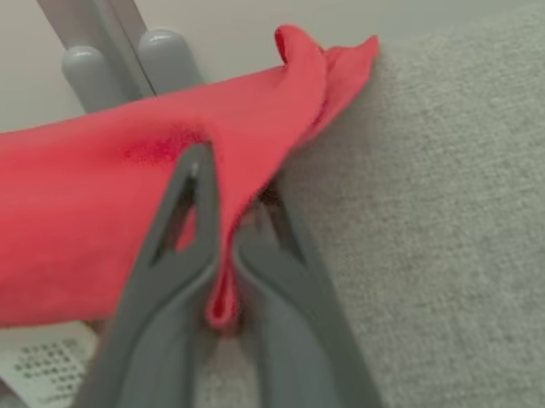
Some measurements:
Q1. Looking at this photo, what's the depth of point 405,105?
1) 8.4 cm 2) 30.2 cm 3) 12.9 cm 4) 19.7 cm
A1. 4

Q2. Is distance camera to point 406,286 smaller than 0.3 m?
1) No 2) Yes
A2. 2

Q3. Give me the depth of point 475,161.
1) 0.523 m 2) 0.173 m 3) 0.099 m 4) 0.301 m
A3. 2

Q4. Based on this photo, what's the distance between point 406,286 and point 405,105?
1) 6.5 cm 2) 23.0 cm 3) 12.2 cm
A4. 1

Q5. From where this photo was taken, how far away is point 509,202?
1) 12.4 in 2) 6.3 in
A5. 2

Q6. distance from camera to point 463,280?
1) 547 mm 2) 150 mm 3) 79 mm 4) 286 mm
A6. 2

